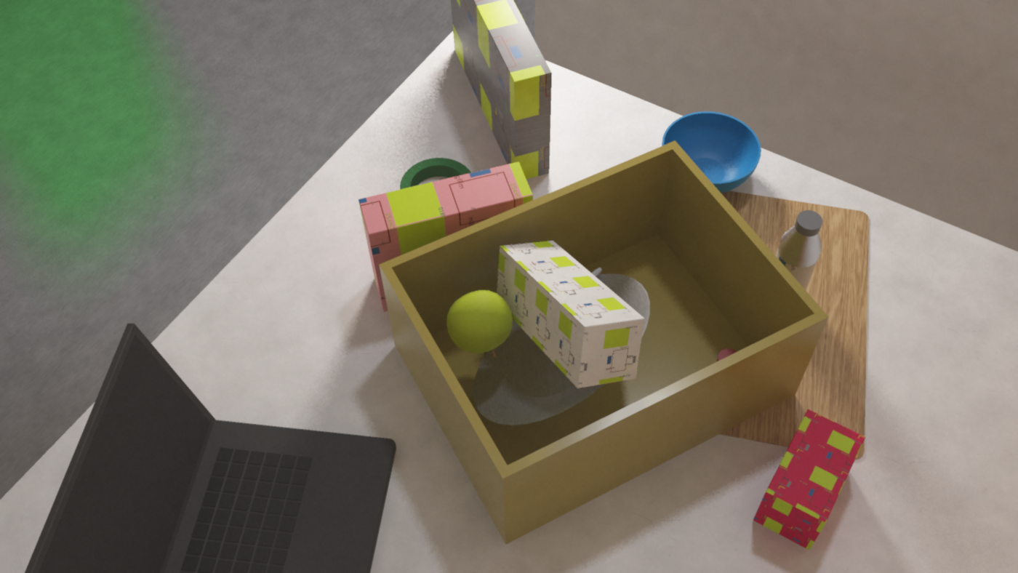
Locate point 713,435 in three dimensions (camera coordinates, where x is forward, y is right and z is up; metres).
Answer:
(1.209, 0.242, -0.176)

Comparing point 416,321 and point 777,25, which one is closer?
point 416,321

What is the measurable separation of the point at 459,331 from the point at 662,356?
284 millimetres

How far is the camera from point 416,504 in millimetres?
1172

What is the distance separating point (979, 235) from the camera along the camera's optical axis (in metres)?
1.729

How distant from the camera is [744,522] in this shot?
1153 mm

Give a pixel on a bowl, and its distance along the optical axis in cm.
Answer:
(717, 146), 147.2 cm

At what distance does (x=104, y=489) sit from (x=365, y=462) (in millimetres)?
294

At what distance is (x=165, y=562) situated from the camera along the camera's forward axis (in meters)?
1.118

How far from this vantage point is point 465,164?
4.849 ft

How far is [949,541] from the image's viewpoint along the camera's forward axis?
1137 mm

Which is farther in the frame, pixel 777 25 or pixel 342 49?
pixel 342 49

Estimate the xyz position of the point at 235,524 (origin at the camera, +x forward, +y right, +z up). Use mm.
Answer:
(1146, -307, -267)

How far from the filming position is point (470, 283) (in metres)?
1.257

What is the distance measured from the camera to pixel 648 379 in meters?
1.257

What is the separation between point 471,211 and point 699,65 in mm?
752

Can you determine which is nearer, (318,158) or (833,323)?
(833,323)

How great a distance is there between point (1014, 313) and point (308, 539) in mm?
924
